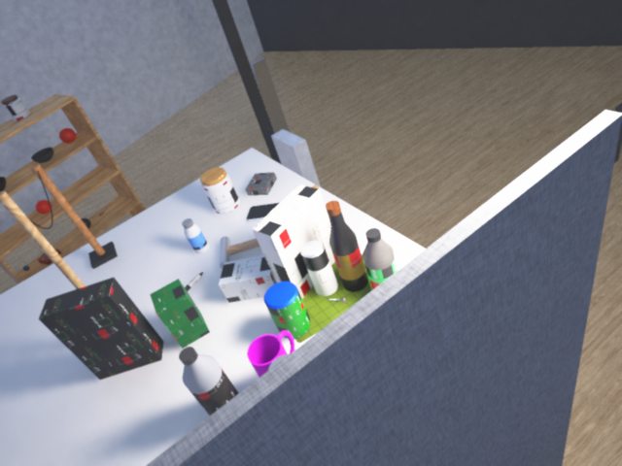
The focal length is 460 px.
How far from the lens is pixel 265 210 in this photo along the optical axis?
137.9 centimetres

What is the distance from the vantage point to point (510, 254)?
540mm

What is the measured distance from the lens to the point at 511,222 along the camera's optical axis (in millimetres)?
510

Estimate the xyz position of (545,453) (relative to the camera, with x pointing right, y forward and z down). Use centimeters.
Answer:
(51.8, 102.3, 48.8)

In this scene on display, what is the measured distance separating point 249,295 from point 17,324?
2.314 ft

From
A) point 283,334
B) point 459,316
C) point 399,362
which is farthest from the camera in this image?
point 283,334

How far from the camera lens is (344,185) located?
296.7 cm

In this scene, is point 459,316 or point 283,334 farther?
point 283,334

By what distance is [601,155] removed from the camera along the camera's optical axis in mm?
567

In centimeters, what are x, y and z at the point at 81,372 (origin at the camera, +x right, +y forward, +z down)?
(-54.3, 109.4, 32.9)

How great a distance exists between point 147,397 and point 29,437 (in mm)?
268

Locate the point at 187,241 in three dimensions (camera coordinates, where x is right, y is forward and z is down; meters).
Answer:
(-0.370, 1.382, 0.025)

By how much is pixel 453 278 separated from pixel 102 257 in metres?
1.21

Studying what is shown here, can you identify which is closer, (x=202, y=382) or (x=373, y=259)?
(x=202, y=382)

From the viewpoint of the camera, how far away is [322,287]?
1.04m

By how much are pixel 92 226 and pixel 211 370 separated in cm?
201.6

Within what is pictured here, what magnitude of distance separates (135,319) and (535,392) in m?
0.79

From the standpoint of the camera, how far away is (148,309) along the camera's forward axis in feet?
3.93

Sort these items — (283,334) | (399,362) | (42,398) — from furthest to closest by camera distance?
(42,398) → (283,334) → (399,362)

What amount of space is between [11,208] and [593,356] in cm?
188.4

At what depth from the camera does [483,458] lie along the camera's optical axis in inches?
31.16

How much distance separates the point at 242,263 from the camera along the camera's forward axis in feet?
3.69

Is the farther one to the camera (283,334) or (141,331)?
(141,331)
